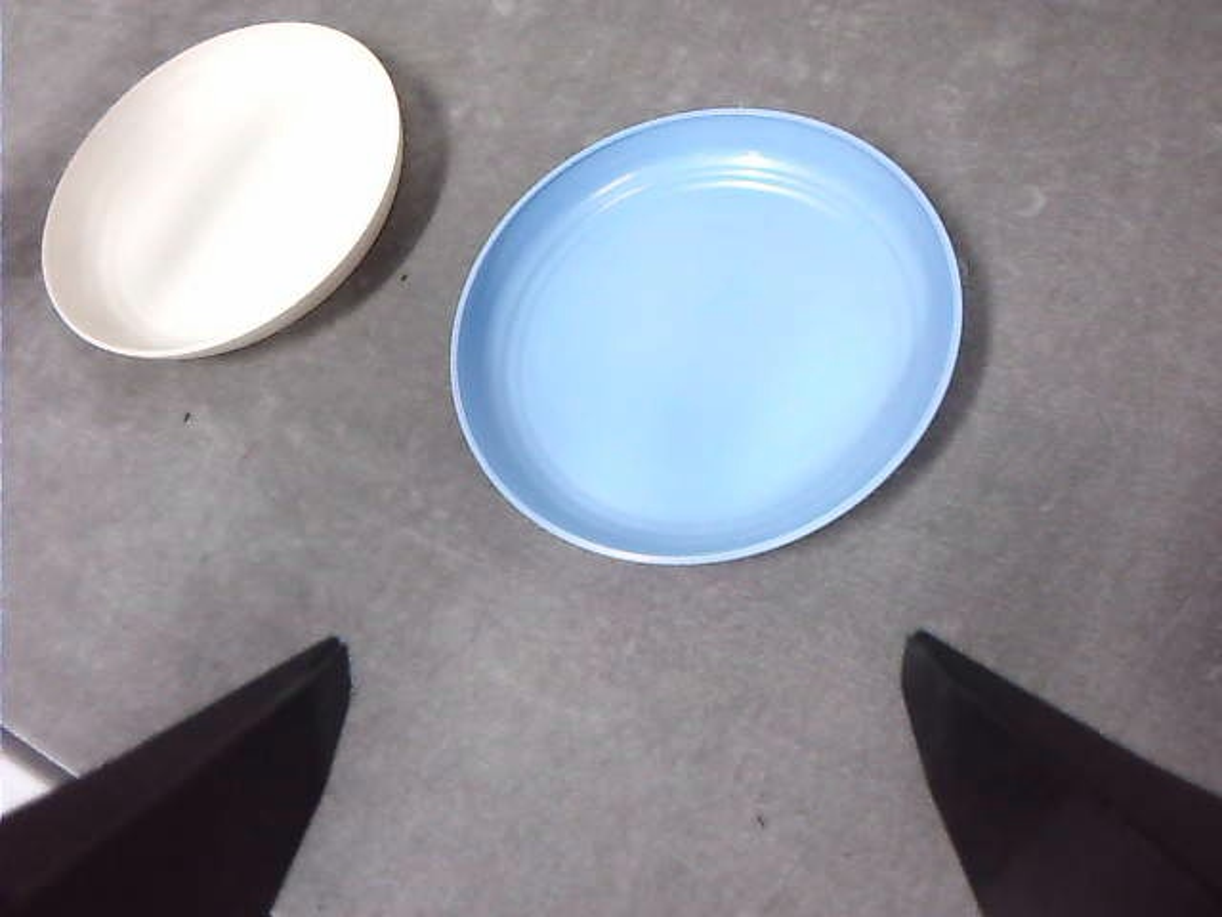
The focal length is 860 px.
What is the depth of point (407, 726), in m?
0.327
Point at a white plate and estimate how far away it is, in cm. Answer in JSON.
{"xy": [222, 186], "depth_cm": 45.1}
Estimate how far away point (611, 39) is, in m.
0.436
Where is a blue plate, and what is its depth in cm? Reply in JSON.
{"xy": [709, 329], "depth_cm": 35.5}
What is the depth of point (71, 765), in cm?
35.4
